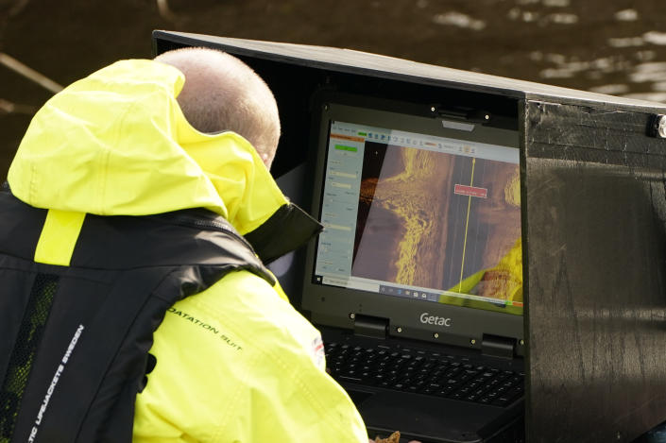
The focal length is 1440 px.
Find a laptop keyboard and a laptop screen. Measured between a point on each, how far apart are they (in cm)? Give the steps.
Laptop keyboard: pixel (423, 373), depth ≈ 222.1 cm
Laptop screen: pixel (420, 210), depth ≈ 234.4 cm
Difference in the image plane ≈ 25.4 cm
Depth difference = 234.4 - 222.1 = 12.3 cm
Distance = sqrt(difference in the image plane^2 + depth difference^2) = sqrt(25.4^2 + 12.3^2) = 28.2 cm
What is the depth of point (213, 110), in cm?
171.6
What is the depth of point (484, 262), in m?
2.332
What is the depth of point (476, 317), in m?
2.321
